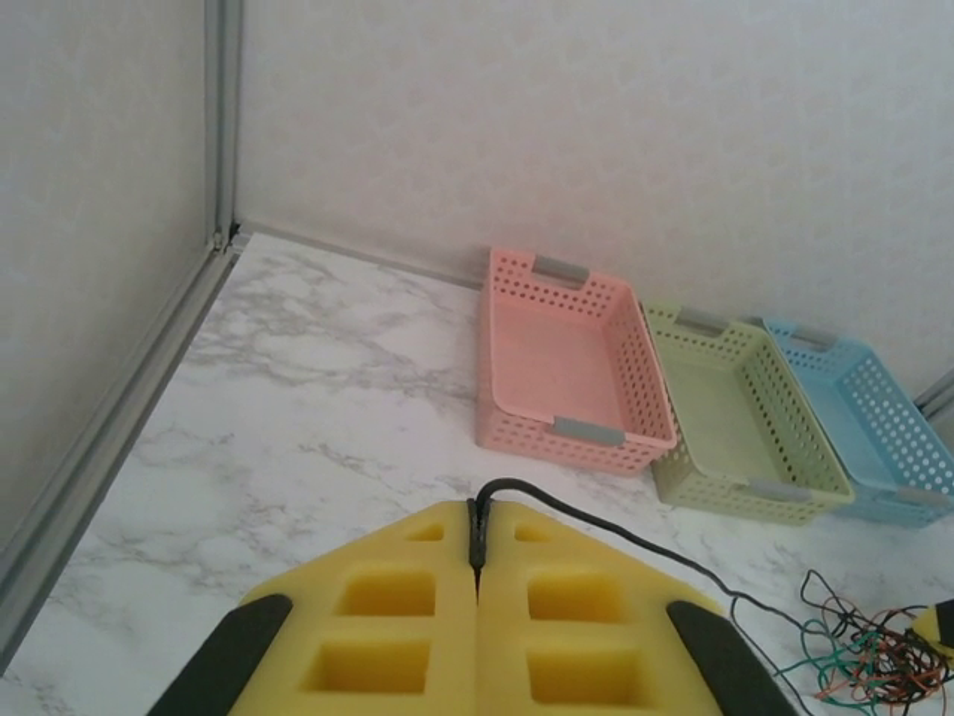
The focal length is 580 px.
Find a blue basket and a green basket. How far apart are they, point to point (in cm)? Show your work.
Blue basket: pixel (899, 466), depth ≈ 81.6 cm
Green basket: pixel (753, 455), depth ≈ 76.5 cm
Offset in the image plane ≈ 23.5 cm
Depth offset = 81.6 − 76.5 = 5.1 cm
Straight-line distance = √(offset in the image plane² + depth offset²) = √(23.5² + 5.1²) = 24.0 cm
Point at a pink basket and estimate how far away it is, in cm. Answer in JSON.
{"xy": [571, 376], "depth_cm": 76.5}
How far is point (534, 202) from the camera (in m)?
0.779
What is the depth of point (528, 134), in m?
0.715
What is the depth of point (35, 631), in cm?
40.5
